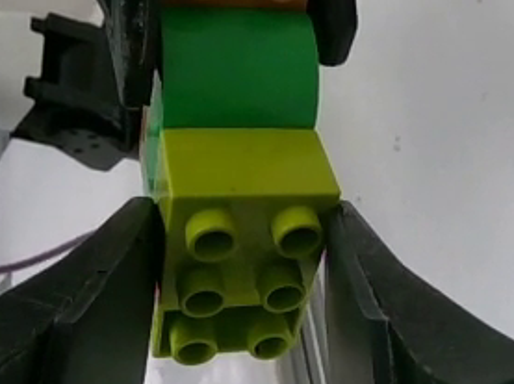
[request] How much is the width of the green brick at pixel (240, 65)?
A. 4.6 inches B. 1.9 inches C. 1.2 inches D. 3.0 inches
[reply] C
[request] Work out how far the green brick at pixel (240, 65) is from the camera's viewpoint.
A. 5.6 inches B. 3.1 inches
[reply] A
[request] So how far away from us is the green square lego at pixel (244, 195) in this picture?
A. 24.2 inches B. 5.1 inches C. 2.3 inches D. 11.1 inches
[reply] B
